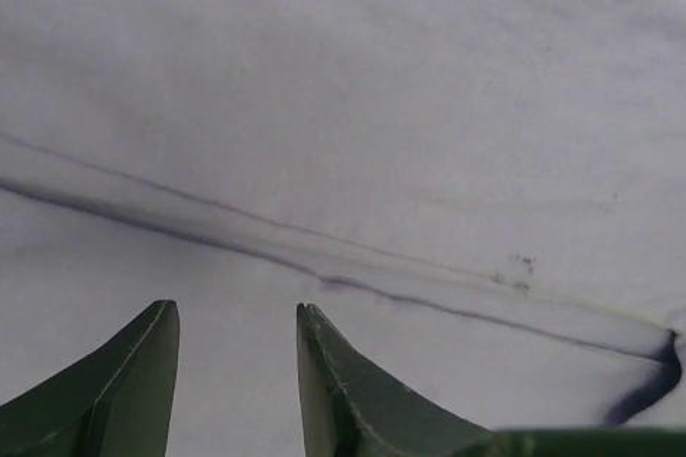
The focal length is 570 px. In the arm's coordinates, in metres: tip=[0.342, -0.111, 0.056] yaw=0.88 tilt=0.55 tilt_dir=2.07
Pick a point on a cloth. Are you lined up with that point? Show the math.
Cloth: pixel (407, 100)
Going straight down, the gripper lands at: (210, 249)
Offset right in the picture ≈ 0.069 m
Offset up in the picture ≈ 0.048 m
Picture right, in the arm's axes = (cos(yaw), sin(yaw)) = (cos(0.88), sin(0.88)) = (0.637, 0.771)
Picture up, in the arm's axes = (-sin(yaw), cos(yaw)) = (-0.771, 0.637)
Move = offset right * picture right + offset up * picture up = 0.069 * (0.637, 0.771) + 0.048 * (-0.771, 0.637) = (0.007, 0.084) m
New position = tip + move = (0.342, -0.111) + (0.007, 0.084) = (0.349, -0.027) m
Distance to move = sqrt(0.007^2 + 0.084^2) = 0.084 m
Lined up (within 0.02 m)? 0.084 >= 0.02, so no
